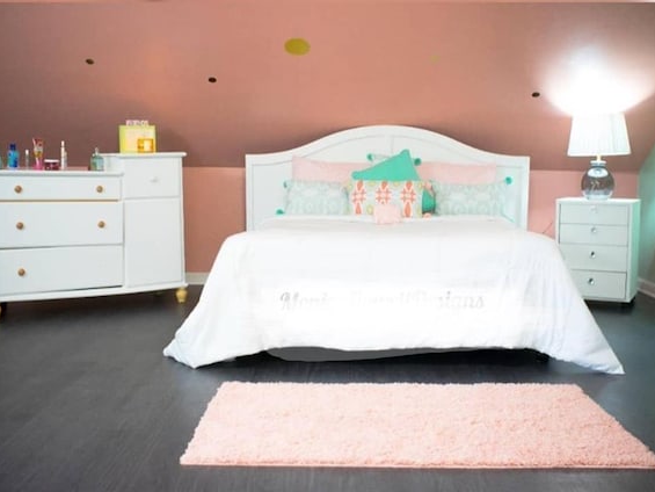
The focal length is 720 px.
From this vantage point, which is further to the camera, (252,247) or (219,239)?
(219,239)

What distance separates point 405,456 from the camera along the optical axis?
2124mm

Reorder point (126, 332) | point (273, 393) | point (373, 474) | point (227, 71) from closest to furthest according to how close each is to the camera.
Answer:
point (373, 474)
point (273, 393)
point (126, 332)
point (227, 71)

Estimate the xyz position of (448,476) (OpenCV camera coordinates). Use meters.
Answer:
(0.34, 0.64, 2.02)

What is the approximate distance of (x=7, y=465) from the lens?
209 centimetres

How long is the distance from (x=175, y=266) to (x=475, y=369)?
2.30 metres

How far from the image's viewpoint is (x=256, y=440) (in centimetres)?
225

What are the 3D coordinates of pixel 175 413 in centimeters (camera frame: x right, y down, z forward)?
(-53, 59, 255)

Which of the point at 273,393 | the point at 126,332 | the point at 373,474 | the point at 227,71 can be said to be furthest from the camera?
the point at 227,71

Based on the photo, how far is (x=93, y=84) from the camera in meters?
4.72

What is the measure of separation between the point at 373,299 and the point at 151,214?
201cm

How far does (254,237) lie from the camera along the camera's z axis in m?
3.19

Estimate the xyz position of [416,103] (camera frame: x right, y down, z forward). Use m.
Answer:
(0.60, -0.96, 4.89)

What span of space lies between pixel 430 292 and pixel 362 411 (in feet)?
2.56

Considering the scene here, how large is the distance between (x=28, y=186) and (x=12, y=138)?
1031 millimetres

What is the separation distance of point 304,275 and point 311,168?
179cm

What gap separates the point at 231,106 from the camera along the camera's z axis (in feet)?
16.0

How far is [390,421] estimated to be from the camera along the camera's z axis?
2419 mm

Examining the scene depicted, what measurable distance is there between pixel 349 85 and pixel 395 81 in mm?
306

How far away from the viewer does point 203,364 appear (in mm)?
3154

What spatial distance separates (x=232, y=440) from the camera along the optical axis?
2251mm

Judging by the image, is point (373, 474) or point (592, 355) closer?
point (373, 474)

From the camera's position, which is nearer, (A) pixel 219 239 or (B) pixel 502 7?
(B) pixel 502 7
